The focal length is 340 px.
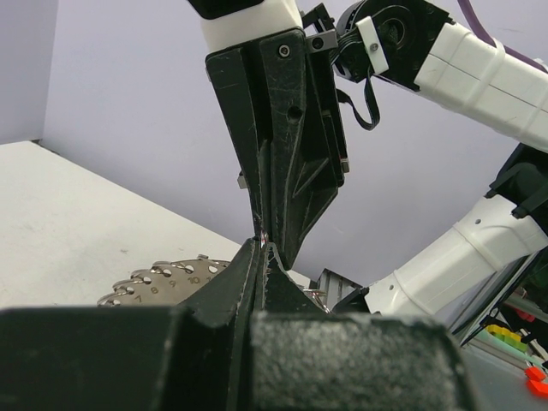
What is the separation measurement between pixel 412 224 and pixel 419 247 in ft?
0.177

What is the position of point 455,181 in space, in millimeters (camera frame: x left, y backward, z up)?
(-350, -636, 52)

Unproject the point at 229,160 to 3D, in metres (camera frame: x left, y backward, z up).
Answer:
(0.092, -0.721, 0.104)

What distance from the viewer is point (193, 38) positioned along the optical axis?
65.4 centimetres

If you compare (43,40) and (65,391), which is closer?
(65,391)

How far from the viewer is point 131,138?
0.753 m

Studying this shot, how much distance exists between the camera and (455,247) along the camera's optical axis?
36.4 cm

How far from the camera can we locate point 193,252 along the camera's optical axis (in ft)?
2.068

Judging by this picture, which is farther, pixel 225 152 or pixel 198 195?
pixel 198 195

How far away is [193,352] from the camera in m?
0.042

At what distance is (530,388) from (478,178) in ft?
1.421

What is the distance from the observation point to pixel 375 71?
24.8cm

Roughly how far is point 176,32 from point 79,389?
0.745 m

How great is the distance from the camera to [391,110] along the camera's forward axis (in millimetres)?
619

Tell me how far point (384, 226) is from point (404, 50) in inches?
19.22

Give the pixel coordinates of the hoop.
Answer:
(167, 279)

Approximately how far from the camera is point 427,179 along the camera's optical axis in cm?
64.6

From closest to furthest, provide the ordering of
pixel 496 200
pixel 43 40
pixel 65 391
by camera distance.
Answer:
1. pixel 65 391
2. pixel 496 200
3. pixel 43 40
